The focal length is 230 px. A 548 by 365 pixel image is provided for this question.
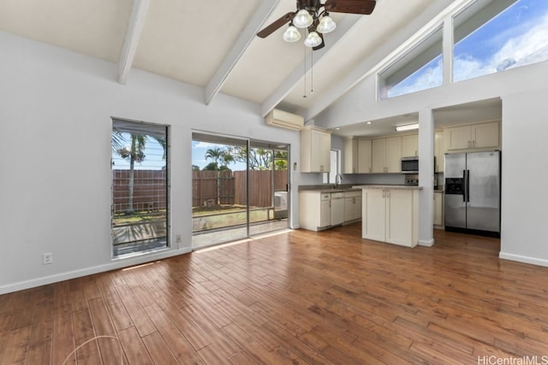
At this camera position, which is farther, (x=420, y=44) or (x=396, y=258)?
(x=420, y=44)

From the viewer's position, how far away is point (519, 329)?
184cm

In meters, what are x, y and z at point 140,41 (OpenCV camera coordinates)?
(-1.74, -1.84, 3.03)

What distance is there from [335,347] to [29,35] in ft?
14.3

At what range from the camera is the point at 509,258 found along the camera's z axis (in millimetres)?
3428

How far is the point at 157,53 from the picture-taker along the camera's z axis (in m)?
3.23

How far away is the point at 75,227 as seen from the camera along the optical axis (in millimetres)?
2887

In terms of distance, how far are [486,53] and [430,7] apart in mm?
1191

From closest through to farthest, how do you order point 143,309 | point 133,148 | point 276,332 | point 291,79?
point 276,332, point 143,309, point 133,148, point 291,79

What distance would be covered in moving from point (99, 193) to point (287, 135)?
3774 mm

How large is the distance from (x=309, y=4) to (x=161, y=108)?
251 centimetres

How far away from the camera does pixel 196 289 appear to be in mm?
2566

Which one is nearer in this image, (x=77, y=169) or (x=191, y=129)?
(x=77, y=169)

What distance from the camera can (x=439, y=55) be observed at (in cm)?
421

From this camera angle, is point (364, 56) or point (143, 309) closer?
point (143, 309)

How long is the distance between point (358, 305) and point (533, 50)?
443cm

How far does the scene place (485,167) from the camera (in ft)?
15.3

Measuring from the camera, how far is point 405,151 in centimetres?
629

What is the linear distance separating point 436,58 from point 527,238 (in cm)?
330

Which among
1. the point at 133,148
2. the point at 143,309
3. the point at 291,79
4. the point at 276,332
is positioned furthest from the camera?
the point at 291,79

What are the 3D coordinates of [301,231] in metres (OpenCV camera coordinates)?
(0.65, 1.14, 5.44)

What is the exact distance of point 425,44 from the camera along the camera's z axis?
4422 mm

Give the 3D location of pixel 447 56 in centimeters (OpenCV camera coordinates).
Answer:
(302, -219, 404)
